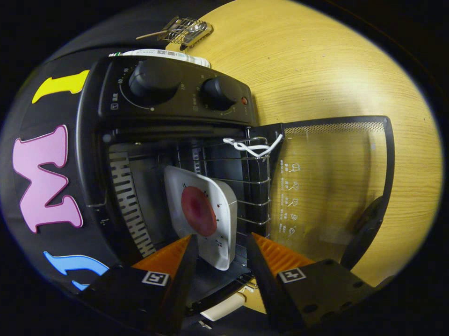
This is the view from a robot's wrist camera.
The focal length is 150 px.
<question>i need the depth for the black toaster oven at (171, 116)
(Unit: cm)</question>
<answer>10.0</answer>
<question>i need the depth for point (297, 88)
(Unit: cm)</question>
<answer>15.5</answer>
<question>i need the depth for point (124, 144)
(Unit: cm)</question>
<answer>8.6</answer>
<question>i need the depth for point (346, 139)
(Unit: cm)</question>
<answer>13.2</answer>
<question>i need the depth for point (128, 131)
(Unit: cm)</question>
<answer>8.1</answer>
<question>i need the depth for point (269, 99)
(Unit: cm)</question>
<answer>18.6</answer>
